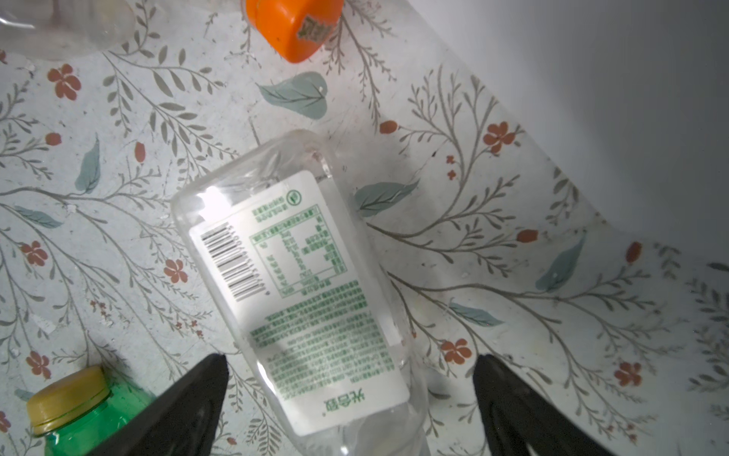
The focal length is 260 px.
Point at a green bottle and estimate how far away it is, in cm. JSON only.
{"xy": [79, 409], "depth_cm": 14.2}
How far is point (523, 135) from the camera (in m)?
0.117
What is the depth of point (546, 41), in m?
0.107
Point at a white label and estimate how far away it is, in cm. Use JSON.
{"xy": [312, 317], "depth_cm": 9.9}
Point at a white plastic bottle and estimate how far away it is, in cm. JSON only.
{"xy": [272, 230], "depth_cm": 9.2}
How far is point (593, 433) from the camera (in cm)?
14.4
